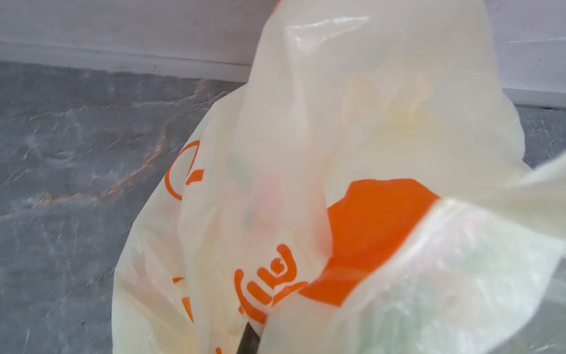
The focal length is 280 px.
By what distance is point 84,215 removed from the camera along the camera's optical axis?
227 millimetres

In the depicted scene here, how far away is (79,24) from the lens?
0.821ft

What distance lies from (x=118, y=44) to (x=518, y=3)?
400 mm

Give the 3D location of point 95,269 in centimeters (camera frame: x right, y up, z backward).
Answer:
(-15.5, -7.2, -22.0)

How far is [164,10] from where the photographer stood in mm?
252

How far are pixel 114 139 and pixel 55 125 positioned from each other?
52 mm

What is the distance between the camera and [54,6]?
0.233 metres

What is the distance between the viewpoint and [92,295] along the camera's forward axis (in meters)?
0.215

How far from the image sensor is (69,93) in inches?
9.77

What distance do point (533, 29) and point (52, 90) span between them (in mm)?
510

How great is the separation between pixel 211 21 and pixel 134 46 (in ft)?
0.271

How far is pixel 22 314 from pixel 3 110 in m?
0.164

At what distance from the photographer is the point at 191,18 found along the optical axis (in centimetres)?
26.3

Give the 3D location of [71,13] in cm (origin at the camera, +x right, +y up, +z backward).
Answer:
(-19.1, 13.8, -24.1)

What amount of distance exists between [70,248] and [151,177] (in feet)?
0.274

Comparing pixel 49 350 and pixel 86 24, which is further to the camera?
pixel 86 24

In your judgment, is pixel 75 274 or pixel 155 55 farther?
pixel 155 55

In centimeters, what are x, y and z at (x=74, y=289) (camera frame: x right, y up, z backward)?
(-16.9, -8.5, -21.3)

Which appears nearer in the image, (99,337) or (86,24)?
(99,337)

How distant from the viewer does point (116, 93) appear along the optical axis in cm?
26.0

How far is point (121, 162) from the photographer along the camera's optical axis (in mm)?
246
